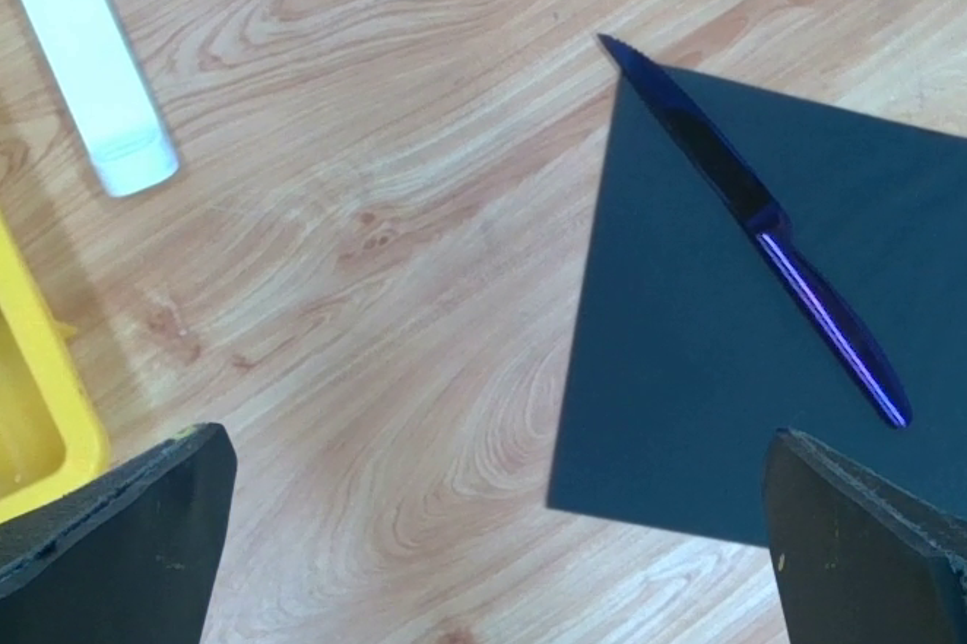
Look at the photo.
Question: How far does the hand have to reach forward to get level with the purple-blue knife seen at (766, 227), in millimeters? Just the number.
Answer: 223

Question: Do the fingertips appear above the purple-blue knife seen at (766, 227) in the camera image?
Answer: No.

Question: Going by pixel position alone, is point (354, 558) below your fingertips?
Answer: Yes.

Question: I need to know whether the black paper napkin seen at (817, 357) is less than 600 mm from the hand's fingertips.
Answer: Yes.

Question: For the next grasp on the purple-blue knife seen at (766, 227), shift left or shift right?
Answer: right

